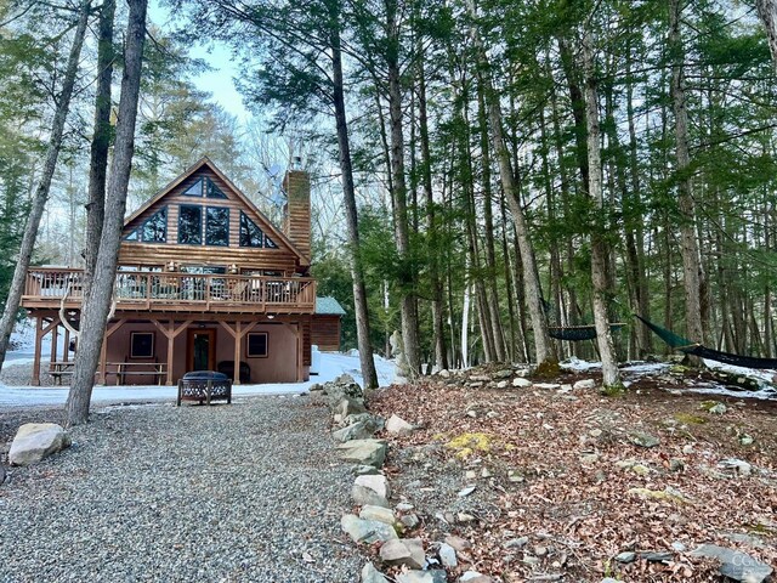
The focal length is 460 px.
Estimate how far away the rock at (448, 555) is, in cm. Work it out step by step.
Edges: (444, 543), (450, 568)
Actual size ≈ 15.3 cm
Apparent size = √((450 - 444)² + (568 - 543)²) = 26 px
Depth = focal length × actual size / apparent size = 460 × 15.3 / 26 = 270.7 cm
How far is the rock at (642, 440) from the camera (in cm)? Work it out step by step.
Edges: (628, 435), (658, 444)
Actual size ≈ 29.6 cm
Apparent size = √((658 - 628)² + (444 - 435)²) = 31 px
Depth = focal length × actual size / apparent size = 460 × 29.6 / 31 = 439.2 cm
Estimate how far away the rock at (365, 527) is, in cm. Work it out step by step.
Edges: (340, 522), (397, 537)
Actual size ≈ 35.8 cm
Apparent size = √((397 - 340)² + (537 - 522)²) = 59 px
Depth = focal length × actual size / apparent size = 460 × 35.8 / 59 = 279.1 cm
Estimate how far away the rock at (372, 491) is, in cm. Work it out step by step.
Edges: (351, 491), (388, 491)
Actual size ≈ 27.4 cm
Apparent size = 388 - 351 = 37 px
Depth = focal length × actual size / apparent size = 460 × 27.4 / 37 = 340.6 cm
